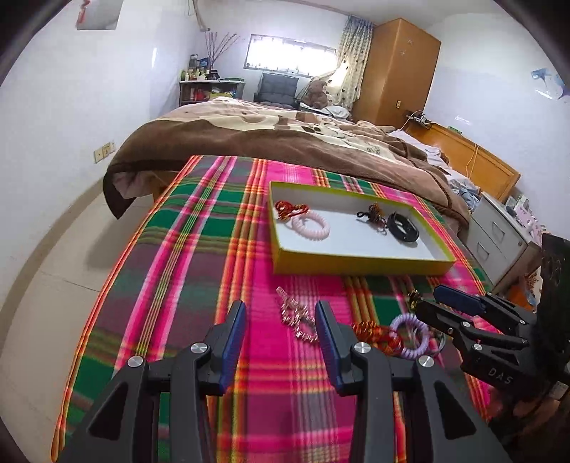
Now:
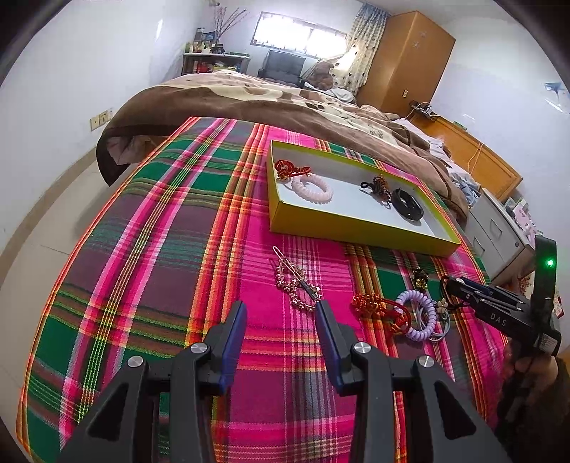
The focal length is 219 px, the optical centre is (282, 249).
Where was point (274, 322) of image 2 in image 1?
[280, 354]
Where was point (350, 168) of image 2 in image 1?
[347, 199]
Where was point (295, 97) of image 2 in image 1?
[291, 122]
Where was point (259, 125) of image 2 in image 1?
[258, 161]
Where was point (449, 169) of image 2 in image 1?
[448, 177]
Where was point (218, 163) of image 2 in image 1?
[223, 207]
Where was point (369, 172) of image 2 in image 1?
[365, 200]
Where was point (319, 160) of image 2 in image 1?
[317, 195]
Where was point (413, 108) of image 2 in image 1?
[407, 117]
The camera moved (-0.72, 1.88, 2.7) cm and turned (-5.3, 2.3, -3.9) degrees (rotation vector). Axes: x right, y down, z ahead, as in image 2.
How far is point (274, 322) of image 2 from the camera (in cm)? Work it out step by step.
In image 1: (280, 354)
Lens distortion: too large to triangulate
Depth ≈ 14.4 cm
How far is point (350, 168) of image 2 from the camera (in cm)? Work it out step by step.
In image 1: (347, 199)
Lens distortion: too large to triangulate
Depth ≈ 31.2 cm
